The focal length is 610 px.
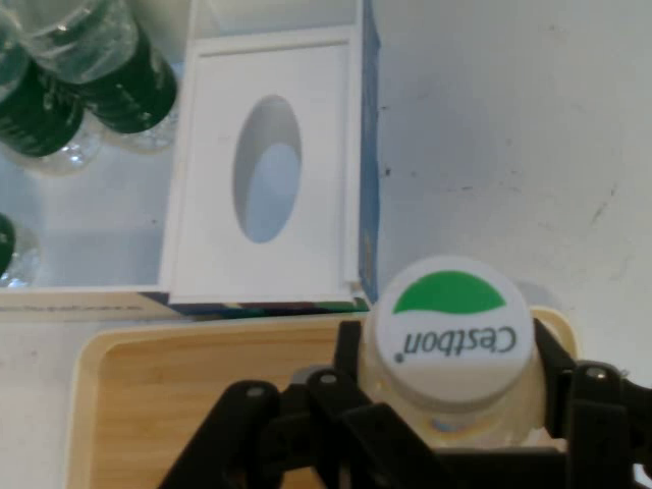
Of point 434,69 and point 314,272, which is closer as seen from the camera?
point 314,272

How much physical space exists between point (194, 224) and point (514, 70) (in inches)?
9.28

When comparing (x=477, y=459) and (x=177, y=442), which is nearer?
(x=477, y=459)

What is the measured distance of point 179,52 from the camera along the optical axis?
44.3cm

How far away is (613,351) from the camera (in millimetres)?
351

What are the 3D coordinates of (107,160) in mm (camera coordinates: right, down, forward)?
(-161, -61, 455)

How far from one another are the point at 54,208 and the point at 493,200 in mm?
310

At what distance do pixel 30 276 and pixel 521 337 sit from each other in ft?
1.249

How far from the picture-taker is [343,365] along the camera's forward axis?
0.504 ft

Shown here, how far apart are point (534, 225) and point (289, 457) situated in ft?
0.953

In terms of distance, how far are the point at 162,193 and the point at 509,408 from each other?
0.338 metres

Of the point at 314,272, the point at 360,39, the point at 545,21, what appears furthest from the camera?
the point at 545,21

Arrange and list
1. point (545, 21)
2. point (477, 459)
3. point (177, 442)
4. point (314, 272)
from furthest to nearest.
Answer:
point (545, 21)
point (177, 442)
point (314, 272)
point (477, 459)

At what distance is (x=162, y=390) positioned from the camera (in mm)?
395

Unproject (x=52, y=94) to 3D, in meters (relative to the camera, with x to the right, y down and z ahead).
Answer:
(-0.175, -0.095, 0.396)

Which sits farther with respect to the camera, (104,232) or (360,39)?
(104,232)

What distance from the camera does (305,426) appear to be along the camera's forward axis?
132 millimetres

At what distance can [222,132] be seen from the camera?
35.7 centimetres

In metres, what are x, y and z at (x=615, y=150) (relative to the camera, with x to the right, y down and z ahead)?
(0.178, -0.058, 0.384)

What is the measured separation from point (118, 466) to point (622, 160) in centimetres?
36.4

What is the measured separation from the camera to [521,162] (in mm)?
394

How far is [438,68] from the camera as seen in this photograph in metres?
0.425

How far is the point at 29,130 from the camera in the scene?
1.300 ft
